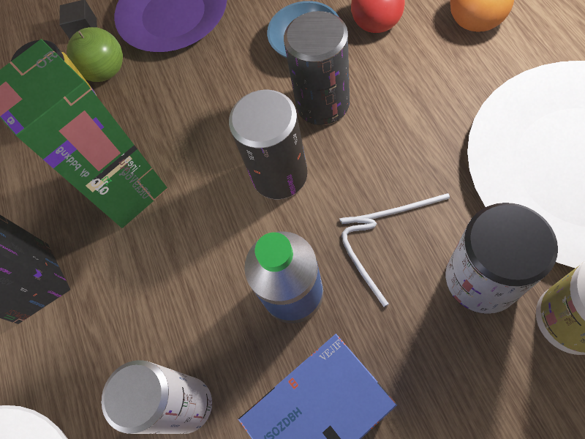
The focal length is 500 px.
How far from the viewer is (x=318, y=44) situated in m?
0.507

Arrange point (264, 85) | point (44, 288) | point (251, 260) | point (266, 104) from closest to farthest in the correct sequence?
point (251, 260) < point (266, 104) < point (44, 288) < point (264, 85)

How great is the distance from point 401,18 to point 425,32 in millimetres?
38

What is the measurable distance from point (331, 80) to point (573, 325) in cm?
32.7

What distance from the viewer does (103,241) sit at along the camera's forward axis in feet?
1.926

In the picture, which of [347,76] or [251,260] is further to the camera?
[347,76]

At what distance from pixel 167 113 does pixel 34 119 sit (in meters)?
0.248

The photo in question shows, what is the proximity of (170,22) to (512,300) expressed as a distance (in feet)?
1.851

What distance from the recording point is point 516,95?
0.580 m

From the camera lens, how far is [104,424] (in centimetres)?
50.7

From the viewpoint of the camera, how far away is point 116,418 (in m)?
0.377

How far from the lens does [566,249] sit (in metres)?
0.504

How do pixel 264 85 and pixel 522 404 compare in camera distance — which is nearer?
pixel 522 404

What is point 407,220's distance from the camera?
0.553 metres

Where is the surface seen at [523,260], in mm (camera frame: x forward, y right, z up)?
(410, 188, -33)

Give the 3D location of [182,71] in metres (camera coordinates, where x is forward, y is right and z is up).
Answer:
(0.673, -0.147, 0.197)

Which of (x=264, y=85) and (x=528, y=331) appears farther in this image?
(x=264, y=85)

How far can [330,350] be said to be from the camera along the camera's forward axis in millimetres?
349

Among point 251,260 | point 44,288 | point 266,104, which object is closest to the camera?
point 251,260

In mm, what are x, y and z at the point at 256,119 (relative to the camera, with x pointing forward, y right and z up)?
(481, -34, 95)

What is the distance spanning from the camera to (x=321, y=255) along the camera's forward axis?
54.9 cm

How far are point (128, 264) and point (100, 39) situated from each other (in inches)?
11.34

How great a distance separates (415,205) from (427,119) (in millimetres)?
117
